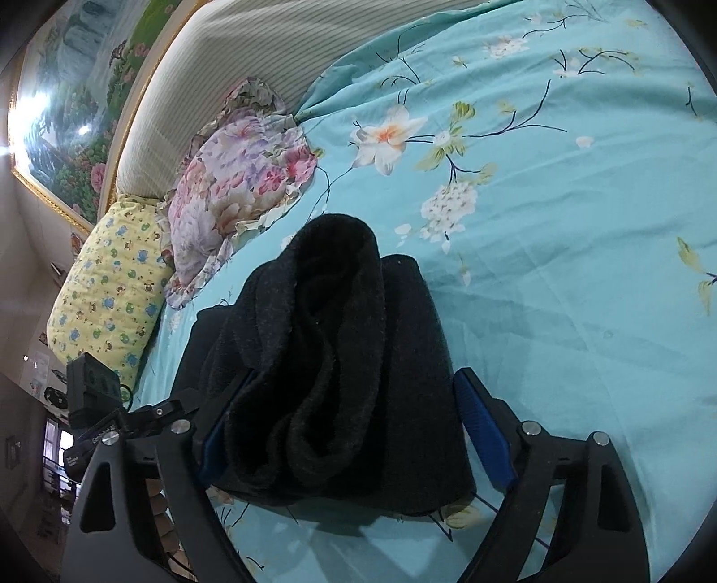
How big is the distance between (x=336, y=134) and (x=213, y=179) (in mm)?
242

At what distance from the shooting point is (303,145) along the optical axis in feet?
1.184

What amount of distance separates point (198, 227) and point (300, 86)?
0.321 metres

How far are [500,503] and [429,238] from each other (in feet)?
0.513

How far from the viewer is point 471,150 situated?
0.584 ft

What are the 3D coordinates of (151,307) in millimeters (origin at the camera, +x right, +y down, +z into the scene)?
(-509, 29, 548)

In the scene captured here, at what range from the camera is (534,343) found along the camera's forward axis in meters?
0.100

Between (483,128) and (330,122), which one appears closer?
(483,128)

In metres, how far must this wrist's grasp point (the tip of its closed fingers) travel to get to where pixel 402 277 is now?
0.052

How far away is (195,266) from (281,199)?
0.266m

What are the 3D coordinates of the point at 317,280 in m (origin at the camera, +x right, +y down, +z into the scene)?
(-0.016, -0.007, 0.113)

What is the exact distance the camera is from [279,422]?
8.8 cm

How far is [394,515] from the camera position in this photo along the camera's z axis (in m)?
0.103

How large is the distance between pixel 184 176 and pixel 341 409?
1.970 ft

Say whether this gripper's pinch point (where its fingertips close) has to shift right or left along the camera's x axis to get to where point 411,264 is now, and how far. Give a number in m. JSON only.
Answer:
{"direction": "right", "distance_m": 0.029}

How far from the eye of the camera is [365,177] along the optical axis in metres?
0.278

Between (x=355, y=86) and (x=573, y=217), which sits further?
(x=355, y=86)

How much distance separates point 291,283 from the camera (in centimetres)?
10.4

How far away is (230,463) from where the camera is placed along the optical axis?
74 millimetres

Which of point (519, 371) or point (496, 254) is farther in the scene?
point (496, 254)

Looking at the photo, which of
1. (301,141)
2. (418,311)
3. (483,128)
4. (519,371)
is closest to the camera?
(519,371)

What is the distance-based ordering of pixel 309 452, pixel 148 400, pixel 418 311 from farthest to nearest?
pixel 148 400, pixel 418 311, pixel 309 452

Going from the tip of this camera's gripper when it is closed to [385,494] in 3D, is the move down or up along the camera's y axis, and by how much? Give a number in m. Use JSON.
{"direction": "down", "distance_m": 0.036}

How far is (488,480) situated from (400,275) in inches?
4.18

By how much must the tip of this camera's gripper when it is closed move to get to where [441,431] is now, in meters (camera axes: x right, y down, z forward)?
(0.030, 0.013, -0.040)

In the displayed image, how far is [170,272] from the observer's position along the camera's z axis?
0.582 meters

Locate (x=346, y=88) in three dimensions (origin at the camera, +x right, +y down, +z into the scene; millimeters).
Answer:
(-16, -325, 343)
